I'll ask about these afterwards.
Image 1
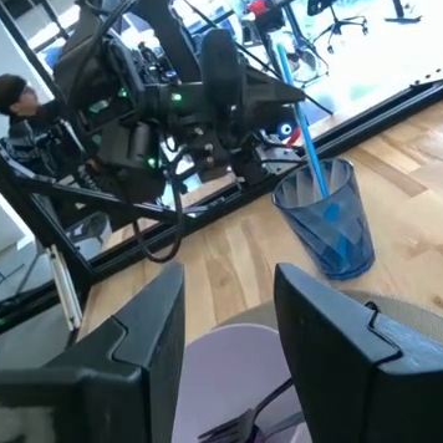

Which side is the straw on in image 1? right
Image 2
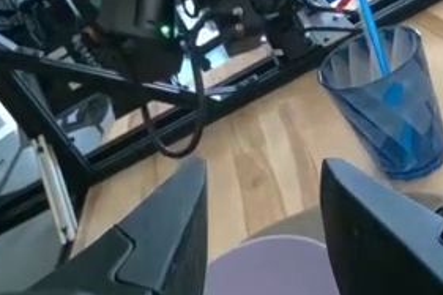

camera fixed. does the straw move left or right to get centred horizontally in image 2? left
